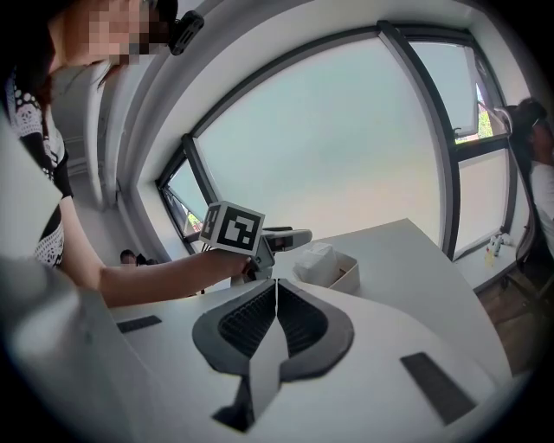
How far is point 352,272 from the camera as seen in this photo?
24.3 cm

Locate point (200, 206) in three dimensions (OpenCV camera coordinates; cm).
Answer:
(-90.1, -15.2, 138.0)

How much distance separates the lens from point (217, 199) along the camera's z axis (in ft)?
3.42

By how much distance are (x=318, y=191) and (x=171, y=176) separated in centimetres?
149.4

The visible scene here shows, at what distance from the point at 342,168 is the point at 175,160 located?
1.47m

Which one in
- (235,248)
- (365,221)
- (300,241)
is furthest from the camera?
(365,221)

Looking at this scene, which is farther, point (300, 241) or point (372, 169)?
point (372, 169)

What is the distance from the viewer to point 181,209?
4.939ft

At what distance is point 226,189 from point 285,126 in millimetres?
658

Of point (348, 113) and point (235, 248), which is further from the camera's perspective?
point (348, 113)

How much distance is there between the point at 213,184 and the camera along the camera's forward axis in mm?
1023

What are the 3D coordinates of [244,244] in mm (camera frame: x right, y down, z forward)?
(-50, 37, 186)

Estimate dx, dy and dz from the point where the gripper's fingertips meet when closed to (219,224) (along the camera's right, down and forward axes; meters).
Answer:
(-0.075, -0.046, 0.065)

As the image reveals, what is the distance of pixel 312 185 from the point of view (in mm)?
785

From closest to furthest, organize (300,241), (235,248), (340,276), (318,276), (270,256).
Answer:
(235,248), (270,256), (300,241), (318,276), (340,276)

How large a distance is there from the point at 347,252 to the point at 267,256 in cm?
30.5

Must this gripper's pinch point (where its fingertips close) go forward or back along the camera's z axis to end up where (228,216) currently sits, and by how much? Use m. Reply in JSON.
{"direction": "forward", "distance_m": 0.071}

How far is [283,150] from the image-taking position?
2.494 feet

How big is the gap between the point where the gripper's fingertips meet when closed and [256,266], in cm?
10.6

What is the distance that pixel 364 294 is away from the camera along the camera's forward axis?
0.770 ft

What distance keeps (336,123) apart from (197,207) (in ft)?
5.12

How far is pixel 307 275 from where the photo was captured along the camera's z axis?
273 millimetres

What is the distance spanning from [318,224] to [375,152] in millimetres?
558

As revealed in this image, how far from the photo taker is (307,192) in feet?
2.67

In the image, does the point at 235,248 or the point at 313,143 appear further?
the point at 313,143

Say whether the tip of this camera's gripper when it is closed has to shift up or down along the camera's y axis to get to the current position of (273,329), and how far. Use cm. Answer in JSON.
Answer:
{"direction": "down", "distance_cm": 19.7}

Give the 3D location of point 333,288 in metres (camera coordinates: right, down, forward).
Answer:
(0.109, 0.136, 0.230)
